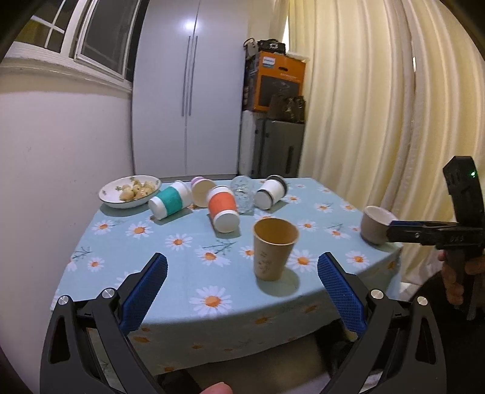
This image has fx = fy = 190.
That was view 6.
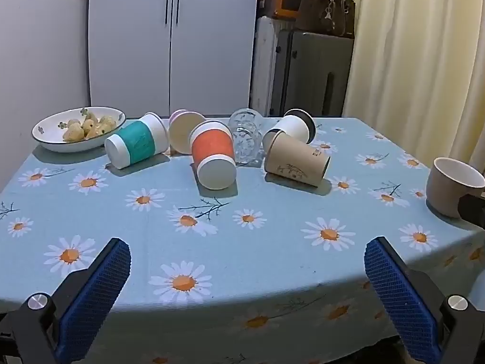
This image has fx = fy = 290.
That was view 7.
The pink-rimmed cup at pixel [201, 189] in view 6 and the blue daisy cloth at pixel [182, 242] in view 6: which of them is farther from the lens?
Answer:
The pink-rimmed cup
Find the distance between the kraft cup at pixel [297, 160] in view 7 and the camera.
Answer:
427 mm
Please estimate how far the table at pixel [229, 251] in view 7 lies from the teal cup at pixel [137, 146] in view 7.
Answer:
232 mm
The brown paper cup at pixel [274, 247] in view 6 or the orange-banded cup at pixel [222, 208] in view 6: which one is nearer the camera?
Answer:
The brown paper cup
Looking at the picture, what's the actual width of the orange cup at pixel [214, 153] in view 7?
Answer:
62 mm
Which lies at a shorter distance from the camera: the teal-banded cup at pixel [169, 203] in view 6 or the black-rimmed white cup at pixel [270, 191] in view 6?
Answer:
The teal-banded cup
